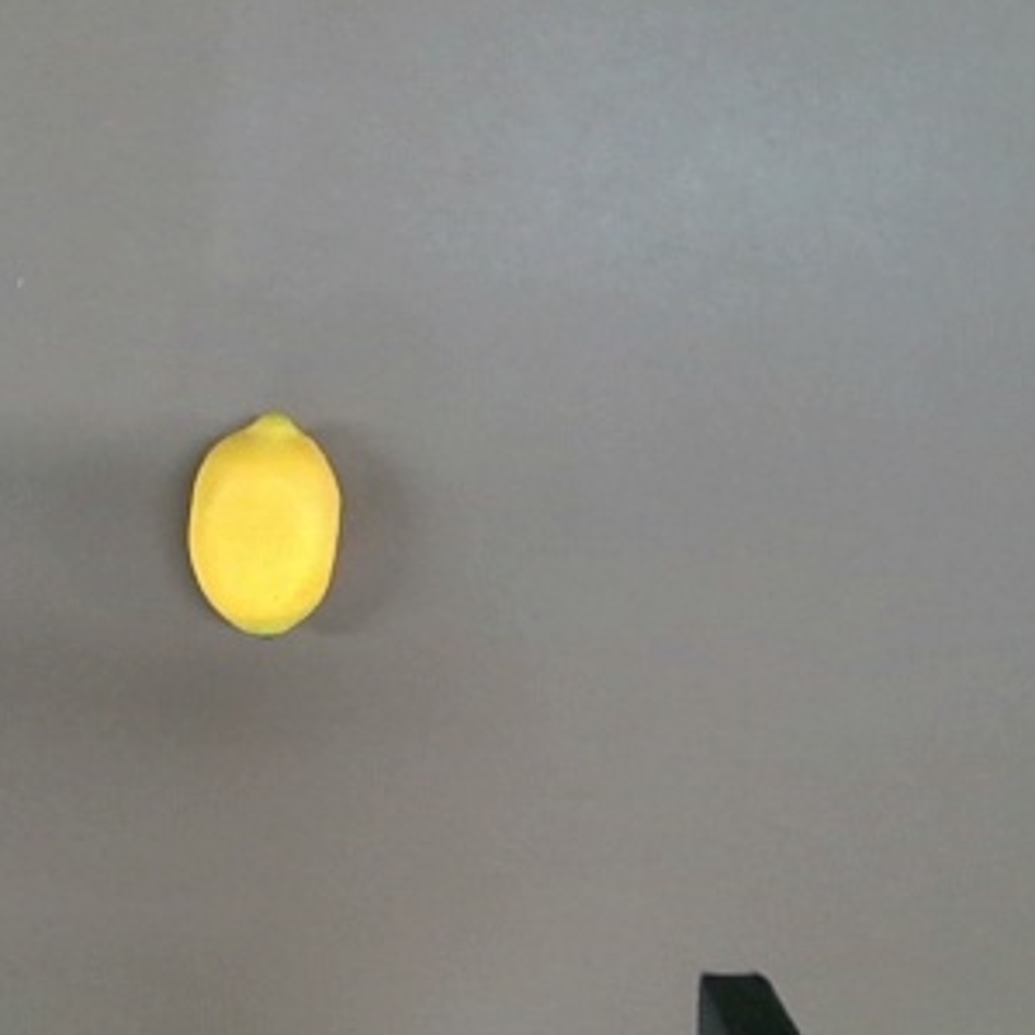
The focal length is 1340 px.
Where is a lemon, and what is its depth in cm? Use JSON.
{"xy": [264, 493], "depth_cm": 53.5}
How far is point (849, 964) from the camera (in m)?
0.615
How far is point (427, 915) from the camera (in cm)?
61.9
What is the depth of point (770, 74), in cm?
55.0
